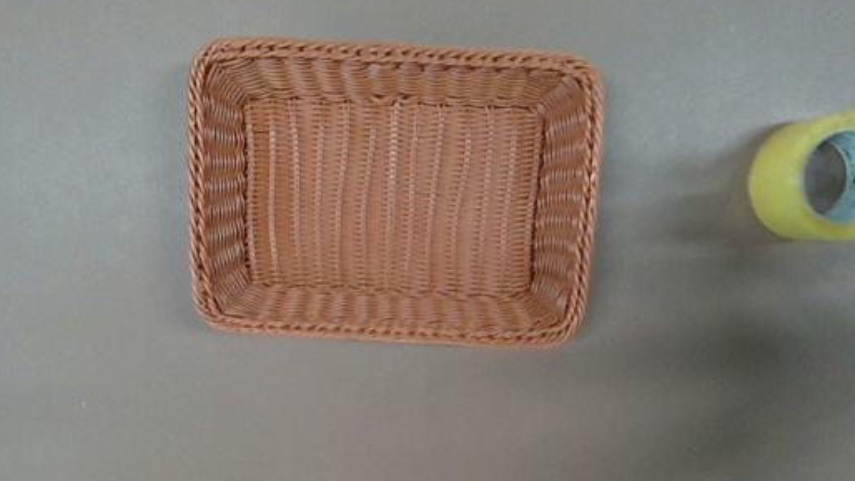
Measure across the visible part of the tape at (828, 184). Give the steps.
Actual span: about 10.6 cm
Endpoints: (828, 115), (828, 240)
Span in pixels = 240 - 115 = 125 px
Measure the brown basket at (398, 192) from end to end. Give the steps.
Actual span: about 34.0 cm
Endpoints: (190, 181), (594, 202)
Span in pixels = sqrt((594 - 190)^2 + (202 - 181)^2) = 405 px
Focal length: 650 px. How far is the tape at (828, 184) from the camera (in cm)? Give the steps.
Depth = focal length * actual span / span in pixels = 650 * 10.6 / 125 = 55.1 cm
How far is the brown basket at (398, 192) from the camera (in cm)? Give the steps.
Depth = focal length * actual span / span in pixels = 650 * 34.0 / 405 = 54.6 cm
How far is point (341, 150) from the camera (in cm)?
59.3
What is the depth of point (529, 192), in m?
0.597
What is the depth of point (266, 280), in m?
0.618
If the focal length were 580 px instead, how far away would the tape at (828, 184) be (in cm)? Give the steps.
Depth = focal length * actual span / span in pixels = 580 * 10.6 / 125 = 49.2 cm
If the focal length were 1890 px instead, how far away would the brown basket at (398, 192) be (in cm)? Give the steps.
Depth = focal length * actual span / span in pixels = 1890 * 34.0 / 405 = 158.7 cm
